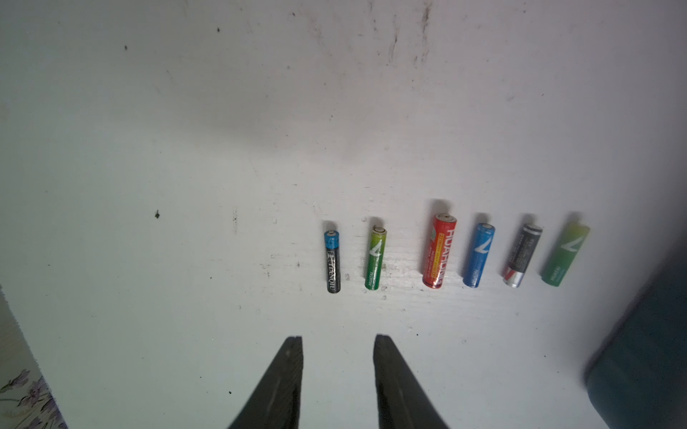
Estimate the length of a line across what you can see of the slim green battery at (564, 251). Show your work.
True size ≈ 4.2 cm
Opposite edges: (548, 283), (580, 224)
Apparent size = √((580 - 548)² + (283 - 224)²) = 67 px
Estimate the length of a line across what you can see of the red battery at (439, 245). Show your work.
True size ≈ 4.9 cm
Opposite edges: (431, 287), (446, 213)
Apparent size = √((446 - 431)² + (287 - 213)²) = 76 px
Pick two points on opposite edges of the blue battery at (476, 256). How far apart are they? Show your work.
True size ≈ 4.4 cm
Opposite edges: (468, 286), (487, 223)
Apparent size = √((487 - 468)² + (286 - 223)²) = 66 px
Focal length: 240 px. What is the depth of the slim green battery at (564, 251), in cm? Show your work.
Depth = focal length × true size / apparent size = 240 × 4.2 / 67 = 15.0 cm
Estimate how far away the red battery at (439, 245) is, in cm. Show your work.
Depth = focal length × true size / apparent size = 240 × 4.9 / 76 = 15.5 cm
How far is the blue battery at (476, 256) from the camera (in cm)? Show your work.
Depth = focal length × true size / apparent size = 240 × 4.4 / 66 = 16.0 cm
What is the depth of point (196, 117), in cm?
14.3
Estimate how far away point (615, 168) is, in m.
0.149
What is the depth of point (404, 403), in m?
0.062
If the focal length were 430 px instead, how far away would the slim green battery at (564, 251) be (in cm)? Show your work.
Depth = focal length × true size / apparent size = 430 × 4.2 / 67 = 27.0 cm
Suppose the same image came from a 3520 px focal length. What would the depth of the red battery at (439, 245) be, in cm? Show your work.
Depth = focal length × true size / apparent size = 3520 × 4.9 / 76 = 226.9 cm
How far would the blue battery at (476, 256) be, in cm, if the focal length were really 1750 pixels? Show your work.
Depth = focal length × true size / apparent size = 1750 × 4.4 / 66 = 116.7 cm
